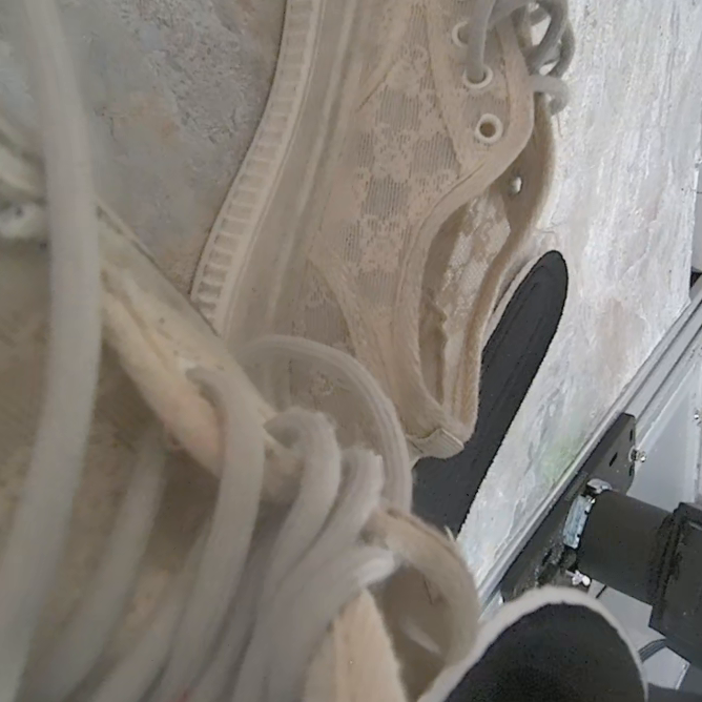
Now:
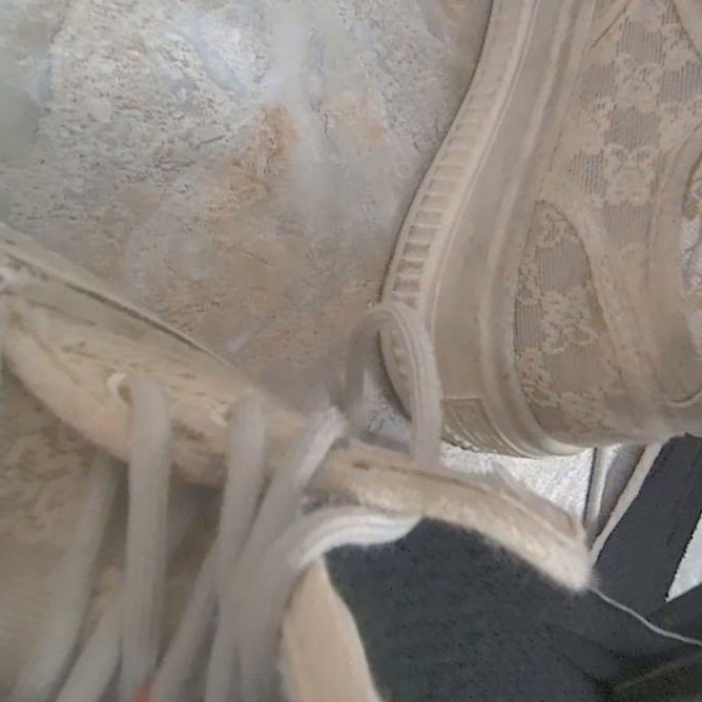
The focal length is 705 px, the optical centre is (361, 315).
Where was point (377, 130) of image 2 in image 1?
[169, 128]
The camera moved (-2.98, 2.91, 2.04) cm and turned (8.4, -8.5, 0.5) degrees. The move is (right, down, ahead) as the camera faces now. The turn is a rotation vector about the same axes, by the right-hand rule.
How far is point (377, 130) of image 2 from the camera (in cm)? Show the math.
Same point in image 1: (169, 128)
Lens distortion: small, but non-square pixels can throw off triangulation
Depth ≈ 20.0 cm
